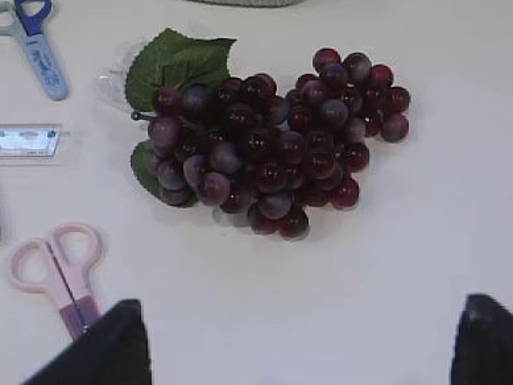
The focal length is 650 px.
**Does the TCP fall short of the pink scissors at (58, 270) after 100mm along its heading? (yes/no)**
Yes

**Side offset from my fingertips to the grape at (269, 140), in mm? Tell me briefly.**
Roughly 11mm to the left for the grape at (269, 140).

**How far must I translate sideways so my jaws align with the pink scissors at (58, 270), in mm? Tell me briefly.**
About 133mm to the left.

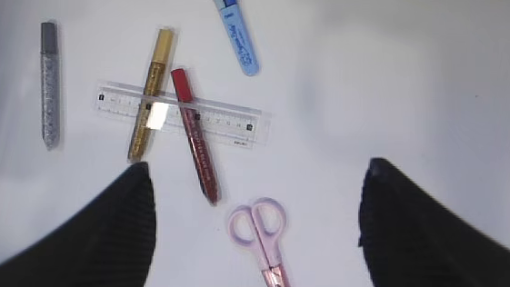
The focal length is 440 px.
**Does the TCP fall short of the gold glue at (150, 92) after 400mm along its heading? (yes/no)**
No

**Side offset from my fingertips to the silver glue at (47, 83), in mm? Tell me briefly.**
Roughly 203mm to the left for the silver glue at (47, 83).

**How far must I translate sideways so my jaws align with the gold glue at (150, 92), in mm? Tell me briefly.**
About 94mm to the left.

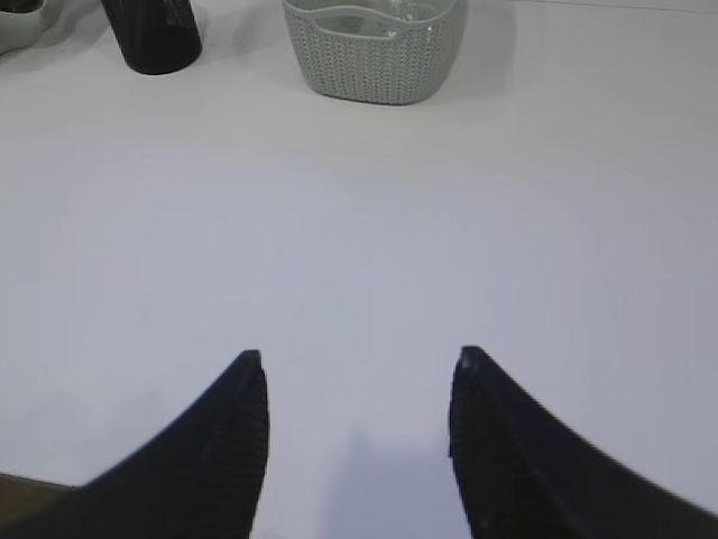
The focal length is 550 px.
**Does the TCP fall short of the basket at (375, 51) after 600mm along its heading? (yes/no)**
No

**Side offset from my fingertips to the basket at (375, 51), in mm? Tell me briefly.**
Roughly 24mm to the right for the basket at (375, 51).

